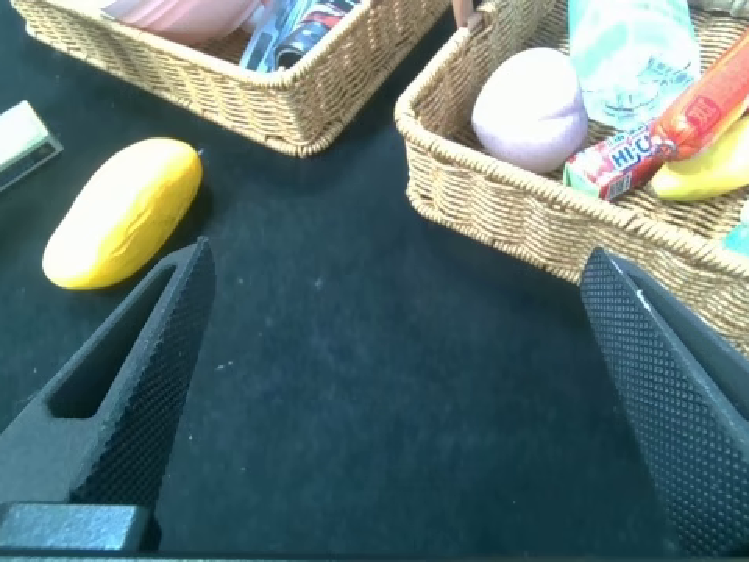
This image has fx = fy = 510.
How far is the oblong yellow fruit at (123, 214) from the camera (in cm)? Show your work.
Real span ≈ 11.6 cm
Endpoints: (69, 288), (179, 140)
Apparent span = √((179 - 69)² + (288 - 140)²) = 184 px
Depth = focal length · real span / apparent span = 510 · 11.6 / 184 = 32.2 cm
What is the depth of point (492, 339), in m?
0.266
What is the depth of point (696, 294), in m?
0.224
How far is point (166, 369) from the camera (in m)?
0.098
